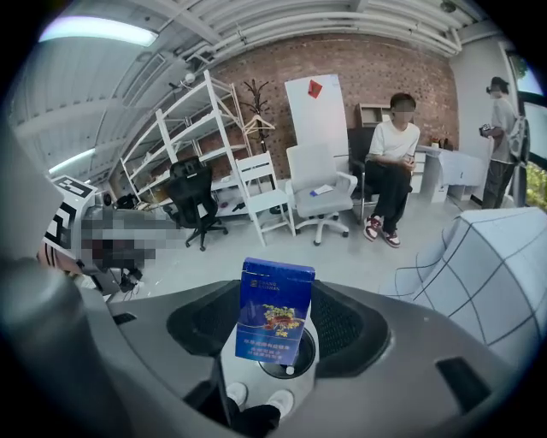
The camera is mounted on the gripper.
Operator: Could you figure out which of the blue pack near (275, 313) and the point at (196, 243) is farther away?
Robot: point at (196, 243)
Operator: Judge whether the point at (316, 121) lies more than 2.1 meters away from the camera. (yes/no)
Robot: No
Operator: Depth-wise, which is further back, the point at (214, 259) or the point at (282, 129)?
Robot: point at (282, 129)
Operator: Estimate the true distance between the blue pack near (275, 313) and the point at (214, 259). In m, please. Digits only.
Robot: 1.43
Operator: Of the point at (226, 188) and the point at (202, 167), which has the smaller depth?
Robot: point at (202, 167)
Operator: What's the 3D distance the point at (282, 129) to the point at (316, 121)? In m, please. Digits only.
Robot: 0.75
